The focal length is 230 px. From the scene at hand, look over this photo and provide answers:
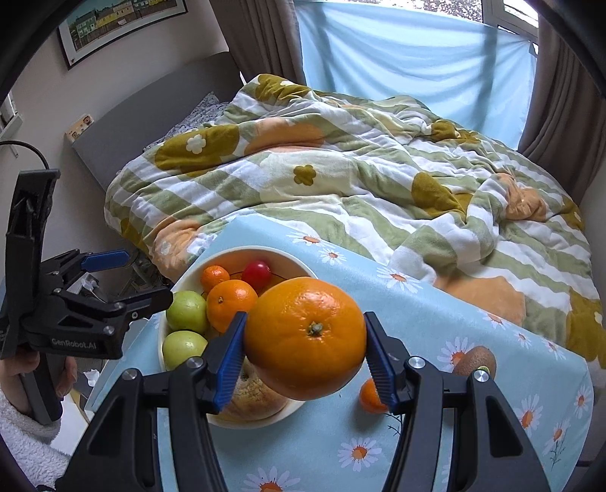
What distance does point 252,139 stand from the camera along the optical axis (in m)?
0.699

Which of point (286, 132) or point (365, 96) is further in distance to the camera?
point (365, 96)

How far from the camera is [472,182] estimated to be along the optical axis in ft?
1.813

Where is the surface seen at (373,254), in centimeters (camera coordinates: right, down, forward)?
(14.1, -0.8, 45.5)

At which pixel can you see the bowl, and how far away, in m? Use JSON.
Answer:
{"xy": [242, 252], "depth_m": 0.271}

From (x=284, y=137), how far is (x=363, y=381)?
733 millimetres

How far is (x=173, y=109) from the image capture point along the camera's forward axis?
0.904 meters

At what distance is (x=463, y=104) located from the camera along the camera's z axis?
80.9 cm

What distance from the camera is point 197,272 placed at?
0.268m

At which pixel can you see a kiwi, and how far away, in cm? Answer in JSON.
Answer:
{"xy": [474, 361], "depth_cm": 16.2}

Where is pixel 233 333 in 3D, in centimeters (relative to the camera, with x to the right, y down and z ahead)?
(-3.0, 3.2, 9.2)

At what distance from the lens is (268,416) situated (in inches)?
6.27

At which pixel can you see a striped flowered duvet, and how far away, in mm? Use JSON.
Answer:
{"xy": [341, 182], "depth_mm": 601}

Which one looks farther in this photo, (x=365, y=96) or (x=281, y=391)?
(x=365, y=96)

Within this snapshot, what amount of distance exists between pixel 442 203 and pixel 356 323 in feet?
1.796

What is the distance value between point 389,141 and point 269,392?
0.762 meters

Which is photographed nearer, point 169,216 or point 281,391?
point 281,391

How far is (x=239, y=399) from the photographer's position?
5.81 inches

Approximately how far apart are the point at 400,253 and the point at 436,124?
0.729m

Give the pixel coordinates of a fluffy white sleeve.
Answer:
(23, 435)

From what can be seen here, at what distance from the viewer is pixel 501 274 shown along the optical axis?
1.287 feet

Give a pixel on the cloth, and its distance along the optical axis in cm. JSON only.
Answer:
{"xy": [417, 314], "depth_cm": 23.1}
